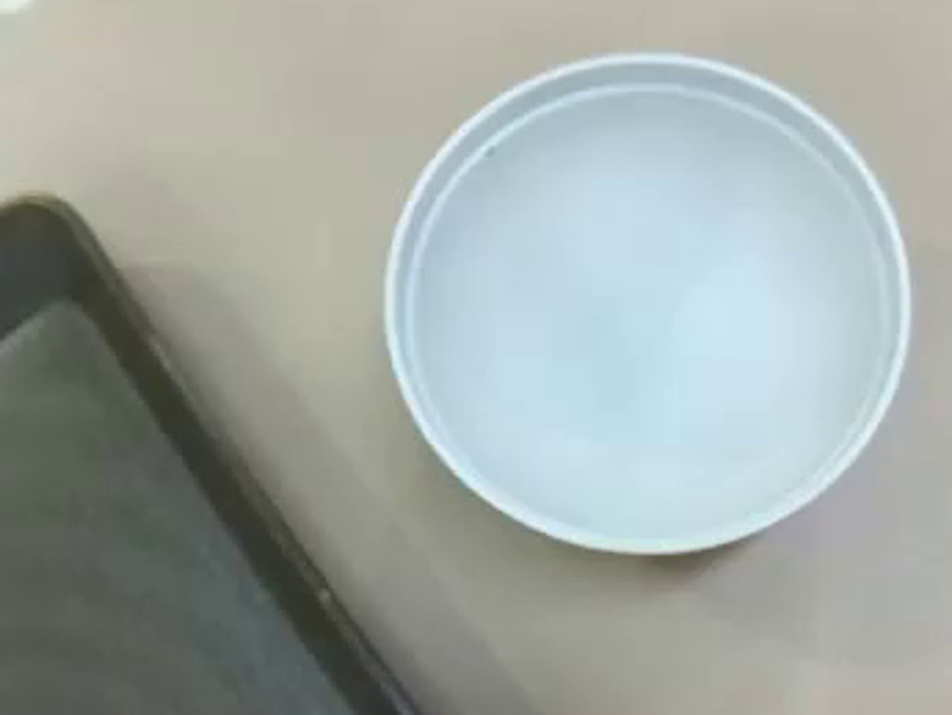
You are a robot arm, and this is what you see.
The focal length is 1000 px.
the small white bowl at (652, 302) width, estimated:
11.0 centimeters
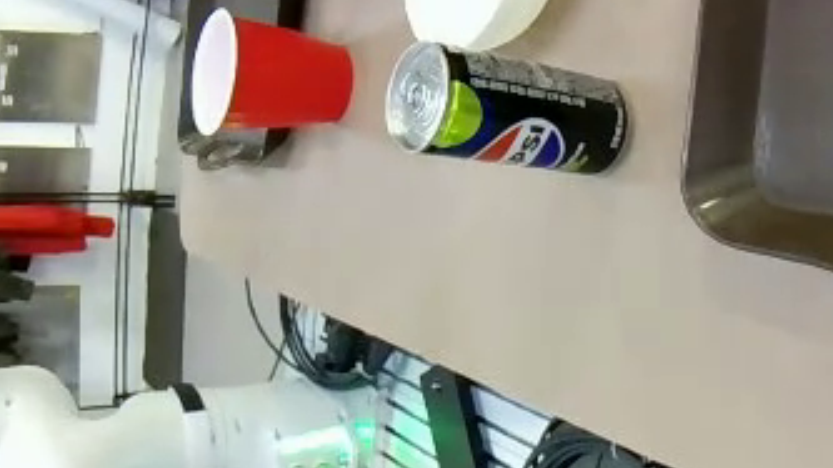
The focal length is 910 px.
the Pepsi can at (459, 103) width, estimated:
4.8 centimeters
